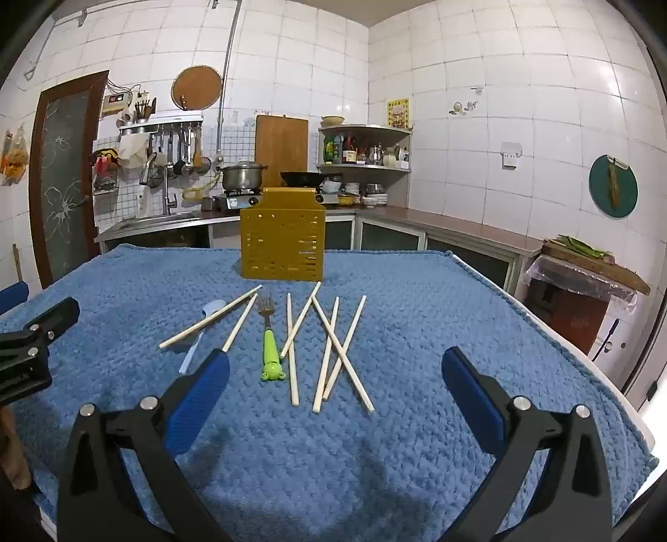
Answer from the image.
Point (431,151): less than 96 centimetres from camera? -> no
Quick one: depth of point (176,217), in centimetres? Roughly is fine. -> 124 centimetres
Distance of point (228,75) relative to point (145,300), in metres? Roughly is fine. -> 1.82 metres
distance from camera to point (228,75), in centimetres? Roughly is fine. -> 132 centimetres
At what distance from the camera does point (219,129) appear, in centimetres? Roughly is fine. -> 144 centimetres
